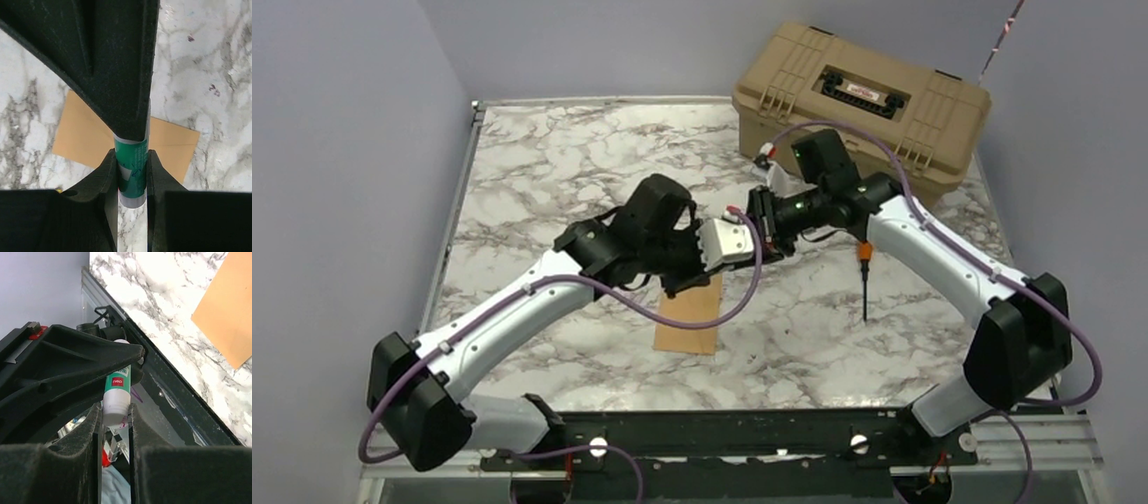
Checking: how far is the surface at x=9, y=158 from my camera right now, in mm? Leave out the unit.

379

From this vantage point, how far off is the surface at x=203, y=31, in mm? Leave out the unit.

296

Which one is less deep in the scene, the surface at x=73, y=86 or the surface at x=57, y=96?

surface at x=73, y=86

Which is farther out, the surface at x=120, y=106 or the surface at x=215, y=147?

surface at x=215, y=147

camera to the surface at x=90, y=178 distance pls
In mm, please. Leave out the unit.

92

